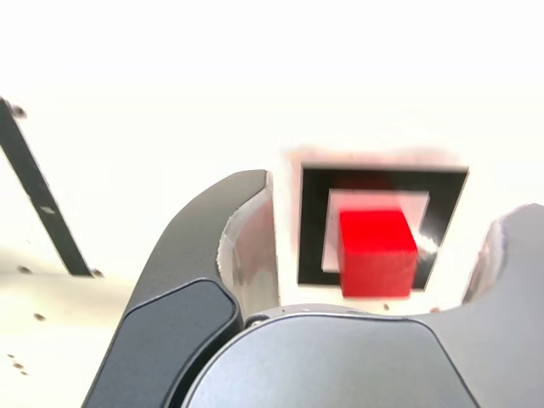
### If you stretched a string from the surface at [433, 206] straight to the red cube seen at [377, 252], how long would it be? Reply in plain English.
Somewhere around 5.6 cm.

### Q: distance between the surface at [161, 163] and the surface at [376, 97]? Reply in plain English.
roughly 13.1 cm

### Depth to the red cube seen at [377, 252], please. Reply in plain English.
That's 18.4 cm.

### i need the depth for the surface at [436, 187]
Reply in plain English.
20.1 cm.

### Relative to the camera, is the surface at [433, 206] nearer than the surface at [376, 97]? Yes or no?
No.

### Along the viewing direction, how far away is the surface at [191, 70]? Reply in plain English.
17.3 cm.

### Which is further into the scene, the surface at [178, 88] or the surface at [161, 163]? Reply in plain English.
Probably the surface at [161, 163].

